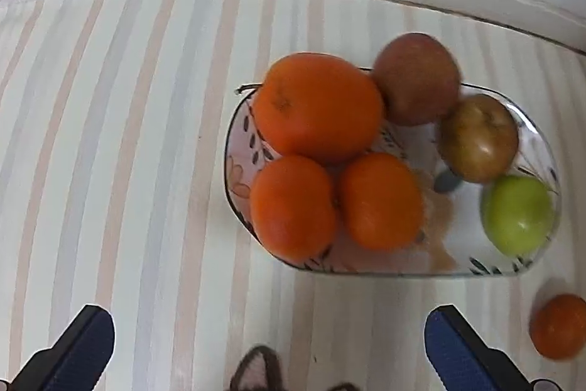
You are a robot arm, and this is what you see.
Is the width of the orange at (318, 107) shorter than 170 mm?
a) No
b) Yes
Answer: b) Yes
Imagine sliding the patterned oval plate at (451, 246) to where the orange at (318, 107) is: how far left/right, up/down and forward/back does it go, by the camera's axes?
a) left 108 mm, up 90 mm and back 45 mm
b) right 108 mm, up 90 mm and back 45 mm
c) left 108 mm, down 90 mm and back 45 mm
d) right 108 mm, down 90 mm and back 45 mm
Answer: a) left 108 mm, up 90 mm and back 45 mm
